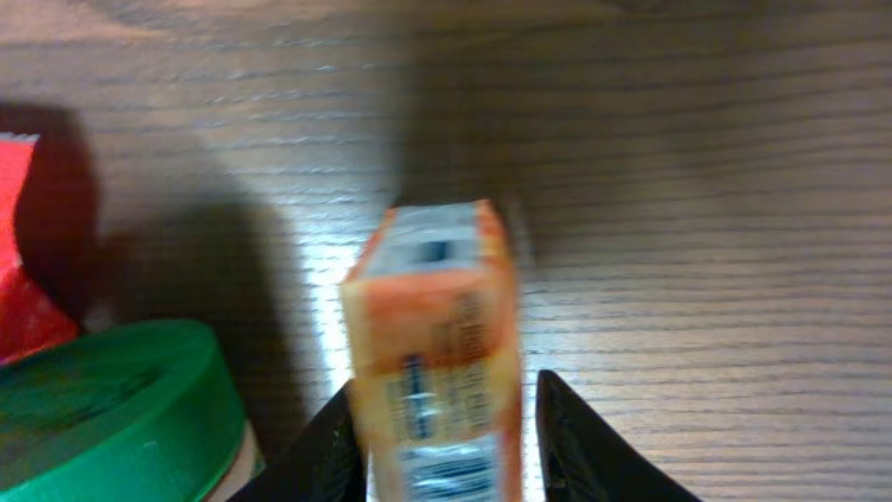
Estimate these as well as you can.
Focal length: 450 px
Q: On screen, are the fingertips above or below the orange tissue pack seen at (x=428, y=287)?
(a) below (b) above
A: a
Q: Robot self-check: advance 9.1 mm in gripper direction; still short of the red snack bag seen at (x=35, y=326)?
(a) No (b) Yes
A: b
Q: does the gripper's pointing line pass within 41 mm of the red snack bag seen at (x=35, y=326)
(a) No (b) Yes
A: a
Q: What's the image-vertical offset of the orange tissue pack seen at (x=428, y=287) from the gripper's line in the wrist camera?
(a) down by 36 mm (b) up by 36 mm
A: b
